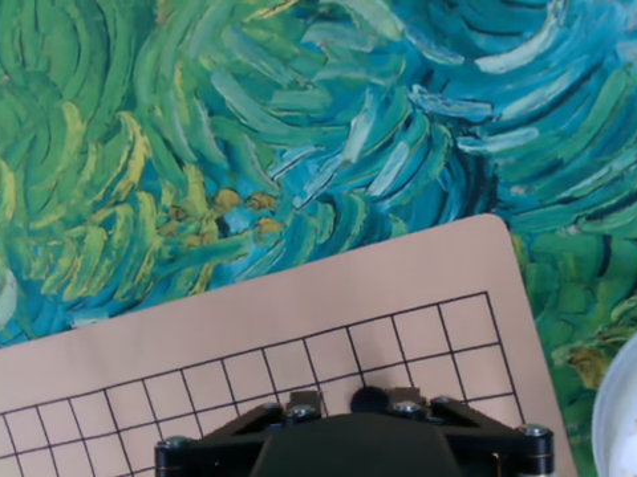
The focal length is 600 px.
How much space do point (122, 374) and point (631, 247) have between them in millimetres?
255

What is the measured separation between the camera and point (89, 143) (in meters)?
0.310

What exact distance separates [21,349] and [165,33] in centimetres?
18.5

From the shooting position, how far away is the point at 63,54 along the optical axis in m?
0.309

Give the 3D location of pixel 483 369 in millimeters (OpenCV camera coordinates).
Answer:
(76, 60, 271)

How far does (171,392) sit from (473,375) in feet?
0.505

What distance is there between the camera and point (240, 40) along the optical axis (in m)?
0.284

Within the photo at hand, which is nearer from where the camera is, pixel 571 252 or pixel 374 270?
pixel 571 252

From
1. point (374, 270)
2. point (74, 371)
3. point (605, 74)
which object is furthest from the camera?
point (74, 371)

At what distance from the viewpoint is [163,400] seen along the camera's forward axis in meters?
0.317

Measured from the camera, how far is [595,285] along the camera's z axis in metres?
0.254

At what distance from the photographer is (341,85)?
0.273 m

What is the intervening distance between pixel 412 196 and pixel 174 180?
0.385ft

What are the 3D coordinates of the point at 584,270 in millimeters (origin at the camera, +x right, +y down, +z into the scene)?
(116, 14, 254)

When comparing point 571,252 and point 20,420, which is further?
point 20,420

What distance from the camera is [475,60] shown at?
25.7cm

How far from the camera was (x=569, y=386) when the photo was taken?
0.262 m

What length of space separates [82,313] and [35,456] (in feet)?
0.294

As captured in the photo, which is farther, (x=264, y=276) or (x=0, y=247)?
(x=0, y=247)

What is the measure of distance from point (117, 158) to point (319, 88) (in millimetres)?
109

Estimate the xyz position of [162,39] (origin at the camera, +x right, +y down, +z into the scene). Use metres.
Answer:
(-0.074, -0.095, 0.294)

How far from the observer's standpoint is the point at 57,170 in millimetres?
317

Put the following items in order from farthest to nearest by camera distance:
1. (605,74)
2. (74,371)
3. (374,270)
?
(74,371), (374,270), (605,74)
